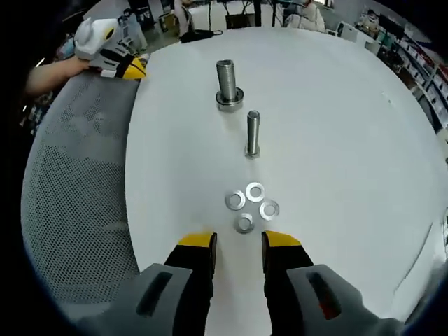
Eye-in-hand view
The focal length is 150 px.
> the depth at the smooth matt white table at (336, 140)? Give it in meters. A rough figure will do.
0.15 m or so.
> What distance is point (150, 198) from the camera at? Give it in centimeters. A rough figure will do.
About 14 cm.
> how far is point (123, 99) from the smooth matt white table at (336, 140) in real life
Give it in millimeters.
It comes to 387 mm.
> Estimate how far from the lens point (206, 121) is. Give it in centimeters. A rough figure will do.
Approximately 18 cm.
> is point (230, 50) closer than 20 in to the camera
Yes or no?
Yes
